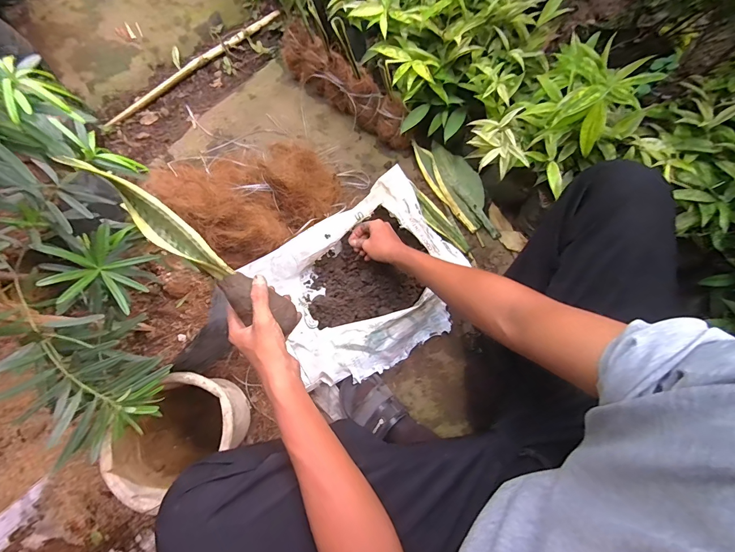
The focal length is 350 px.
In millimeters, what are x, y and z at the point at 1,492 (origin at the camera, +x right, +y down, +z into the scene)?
(-766, 454, 739)

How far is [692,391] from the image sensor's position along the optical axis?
8.61 inches

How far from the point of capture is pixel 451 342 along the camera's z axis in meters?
0.757

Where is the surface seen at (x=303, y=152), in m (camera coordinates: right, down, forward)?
(-0.143, -0.274, 0.786)

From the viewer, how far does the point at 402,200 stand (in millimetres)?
769

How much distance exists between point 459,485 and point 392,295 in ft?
1.204

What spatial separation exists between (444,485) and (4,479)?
0.924 metres

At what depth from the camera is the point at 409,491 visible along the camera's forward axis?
0.473 m

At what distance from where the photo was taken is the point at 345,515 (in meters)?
0.372

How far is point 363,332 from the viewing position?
0.704m

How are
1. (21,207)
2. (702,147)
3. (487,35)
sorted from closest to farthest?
(21,207) < (702,147) < (487,35)

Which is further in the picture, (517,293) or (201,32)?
(201,32)

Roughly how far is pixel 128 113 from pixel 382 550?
44.99 inches

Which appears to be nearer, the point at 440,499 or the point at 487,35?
the point at 440,499

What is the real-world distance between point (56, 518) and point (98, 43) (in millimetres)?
1174

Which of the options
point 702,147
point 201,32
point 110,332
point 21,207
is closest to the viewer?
point 21,207

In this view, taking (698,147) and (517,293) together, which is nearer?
(517,293)

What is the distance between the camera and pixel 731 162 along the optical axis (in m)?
0.540

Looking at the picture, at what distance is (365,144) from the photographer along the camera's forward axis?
0.877 m

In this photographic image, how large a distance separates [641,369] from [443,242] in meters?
0.510

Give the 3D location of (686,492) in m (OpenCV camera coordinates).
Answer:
(0.192, 0.130, 0.212)

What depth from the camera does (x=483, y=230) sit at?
80.3cm

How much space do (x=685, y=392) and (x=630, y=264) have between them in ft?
0.867
